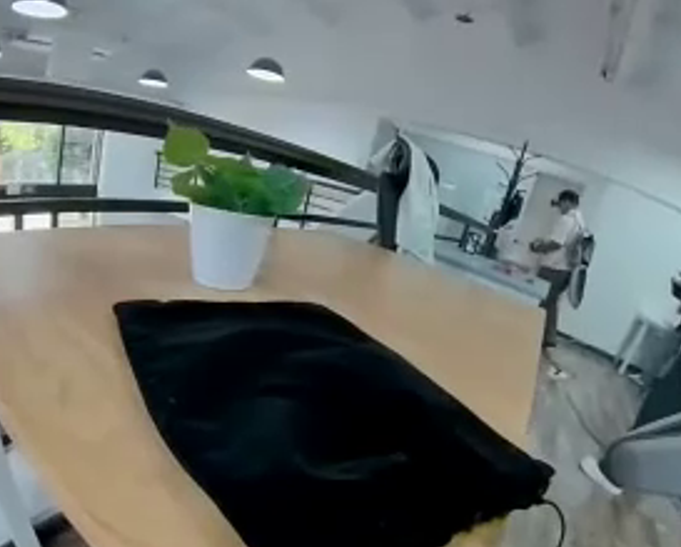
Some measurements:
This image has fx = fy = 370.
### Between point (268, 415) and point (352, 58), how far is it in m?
6.248

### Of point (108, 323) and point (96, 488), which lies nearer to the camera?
point (96, 488)

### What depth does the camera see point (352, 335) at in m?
0.396

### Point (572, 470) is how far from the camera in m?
1.633

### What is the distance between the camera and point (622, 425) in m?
2.437

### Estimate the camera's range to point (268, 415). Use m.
0.212

